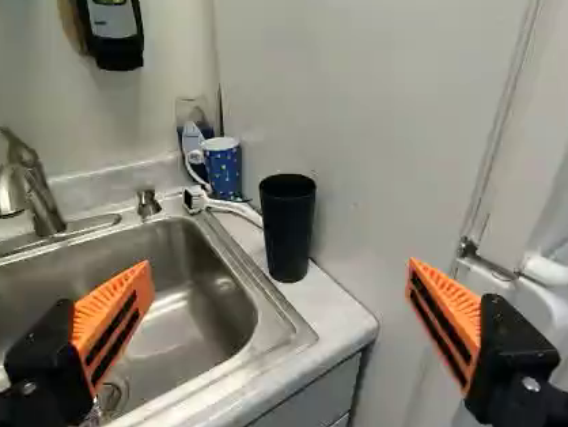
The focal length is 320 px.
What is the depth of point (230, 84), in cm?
71.9
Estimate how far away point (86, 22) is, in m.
0.571
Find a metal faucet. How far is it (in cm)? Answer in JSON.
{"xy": [16, 188], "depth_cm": 44.1}
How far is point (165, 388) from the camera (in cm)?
59.4
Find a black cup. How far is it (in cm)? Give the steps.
Location: (295, 231)
Edge pixels: (288, 174), (288, 282)
Size in pixels = 282 - 174 = 108 px
True size ≈ 17.6 cm
Distance from the camera = focal length × true size / size in pixels = 320 × 17.6 / 108 = 52.1 cm
